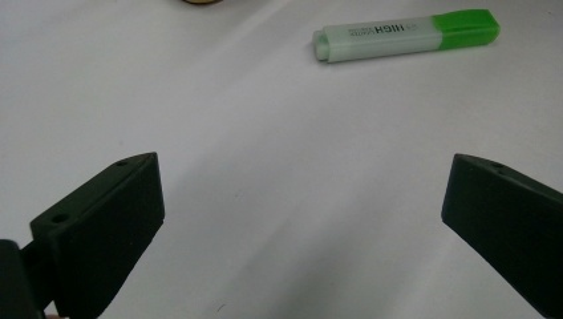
Question: Measure the highlighter for me, longest side. (Unit: m)
Answer: ~0.123 metres

